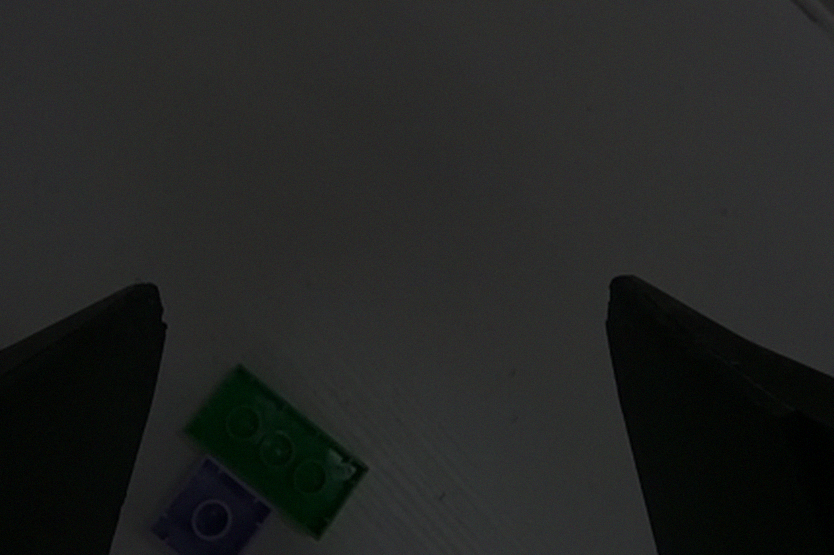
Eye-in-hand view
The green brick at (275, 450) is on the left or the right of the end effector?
left
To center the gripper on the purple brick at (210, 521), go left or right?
left
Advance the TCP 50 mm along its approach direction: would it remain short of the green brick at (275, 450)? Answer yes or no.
no
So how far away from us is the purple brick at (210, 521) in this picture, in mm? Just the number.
263
